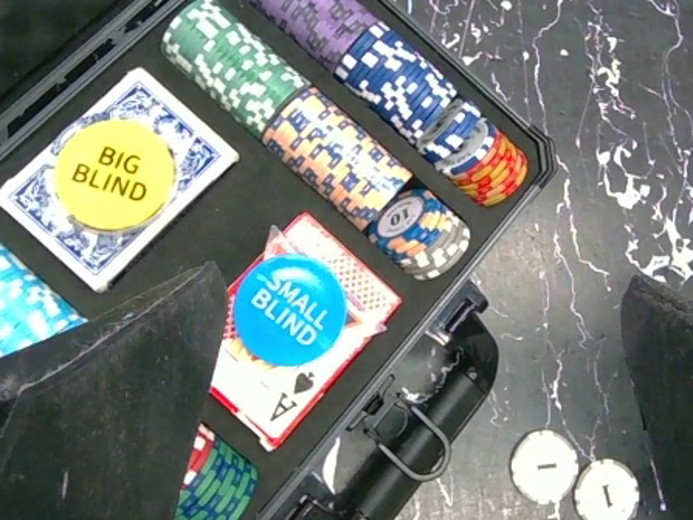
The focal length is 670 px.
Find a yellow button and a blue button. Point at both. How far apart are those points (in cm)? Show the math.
Yellow button: pixel (113, 160), depth ~ 29.9 cm
Blue button: pixel (292, 303), depth ~ 29.9 cm
Gap in the image plane ~ 10.2 cm
Depth gap = 29.9 - 29.9 = 0.0 cm
Total distance = sqrt(gap in the image plane**2 + depth gap**2) = sqrt(10.2**2 + 0.0**2) = 10.2 cm
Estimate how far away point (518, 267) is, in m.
0.406
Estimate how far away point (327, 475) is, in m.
0.361
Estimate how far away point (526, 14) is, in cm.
44.1
